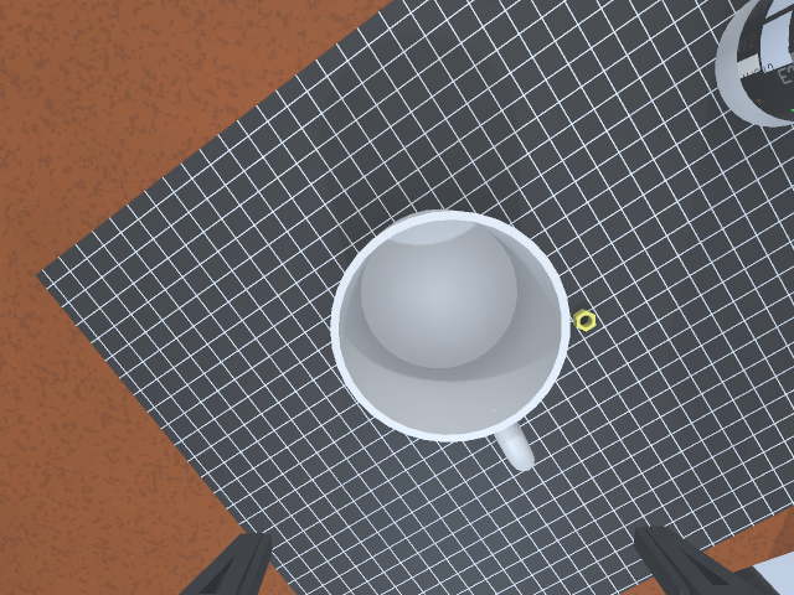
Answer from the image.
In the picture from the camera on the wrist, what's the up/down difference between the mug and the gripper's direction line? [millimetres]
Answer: 4 mm up.
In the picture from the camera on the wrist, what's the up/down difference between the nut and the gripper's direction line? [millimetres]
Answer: 7 mm up.
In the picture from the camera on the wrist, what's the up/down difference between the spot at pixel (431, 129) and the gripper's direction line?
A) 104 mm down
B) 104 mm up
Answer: B)
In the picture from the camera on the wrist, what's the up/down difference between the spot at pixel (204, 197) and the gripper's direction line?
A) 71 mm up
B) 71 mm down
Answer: A)
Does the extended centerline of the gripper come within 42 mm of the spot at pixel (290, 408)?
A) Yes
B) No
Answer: B)
